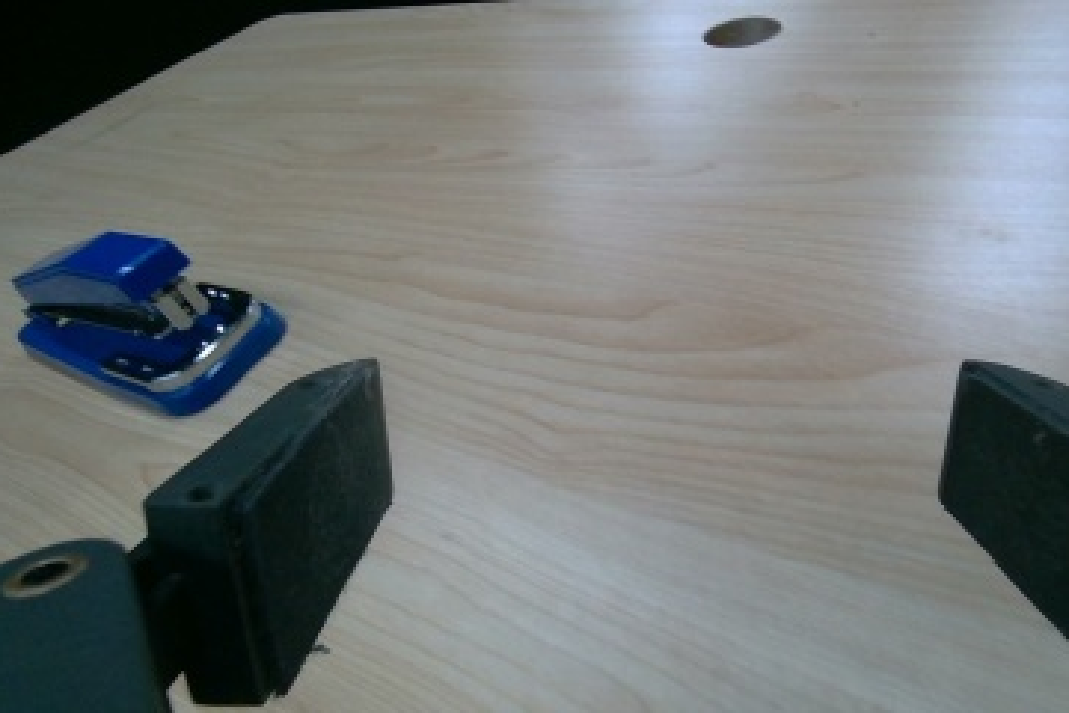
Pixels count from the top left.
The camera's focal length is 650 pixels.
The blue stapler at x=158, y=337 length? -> Approximately 101 mm.
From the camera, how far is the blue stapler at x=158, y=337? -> Approximately 250 mm.
